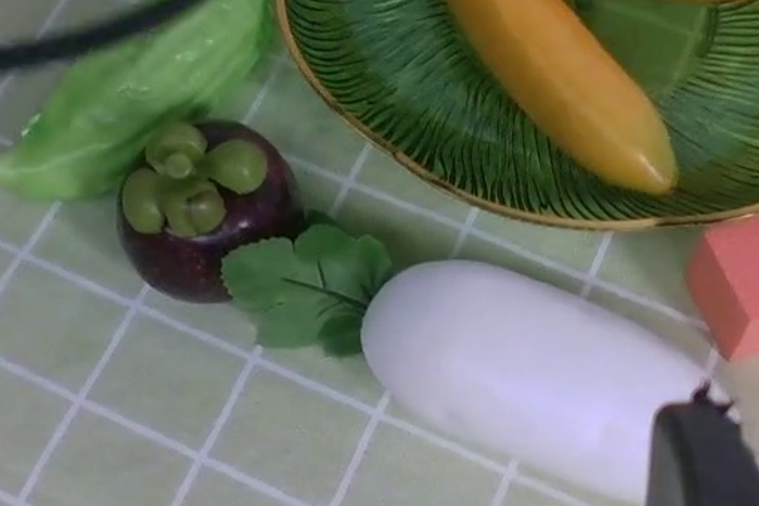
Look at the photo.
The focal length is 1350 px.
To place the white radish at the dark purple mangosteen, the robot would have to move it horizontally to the left in the image.
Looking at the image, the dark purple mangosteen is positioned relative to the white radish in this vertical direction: up.
